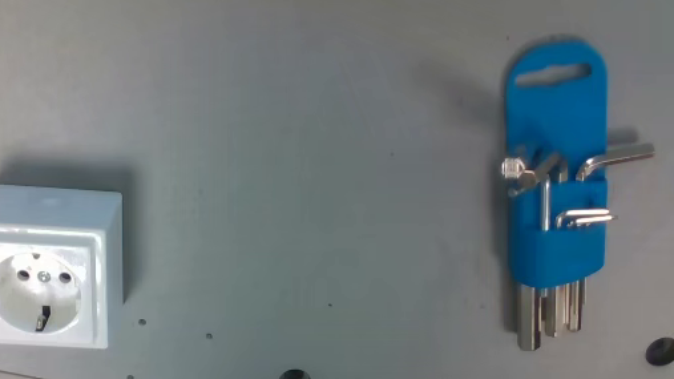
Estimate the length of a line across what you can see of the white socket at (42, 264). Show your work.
Actual size ≈ 7.3 cm
Opposite edges: (39, 343), (46, 188)
Size in the image = √((46 - 39)² + (343 - 188)²) = 155 px
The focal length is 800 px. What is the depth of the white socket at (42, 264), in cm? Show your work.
Distance from the camera = focal length · actual size / size in the image = 800 · 7.3 / 155 = 37.7 cm
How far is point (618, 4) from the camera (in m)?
0.355
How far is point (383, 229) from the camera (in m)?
0.397
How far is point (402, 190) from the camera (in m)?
0.388
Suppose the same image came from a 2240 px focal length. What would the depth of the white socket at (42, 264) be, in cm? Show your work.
Distance from the camera = focal length · actual size / size in the image = 2240 · 7.3 / 155 = 105.5 cm
